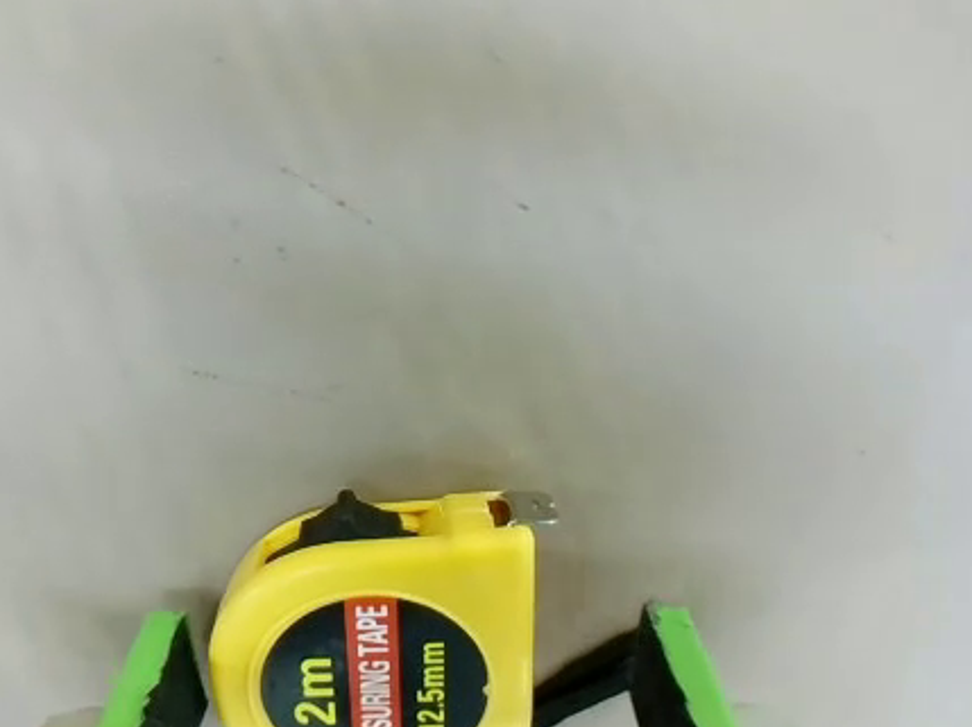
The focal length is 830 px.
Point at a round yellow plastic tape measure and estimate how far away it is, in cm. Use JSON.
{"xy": [377, 669], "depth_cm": 13.3}
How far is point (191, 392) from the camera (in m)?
0.139
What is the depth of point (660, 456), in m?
0.146
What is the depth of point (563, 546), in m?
0.151
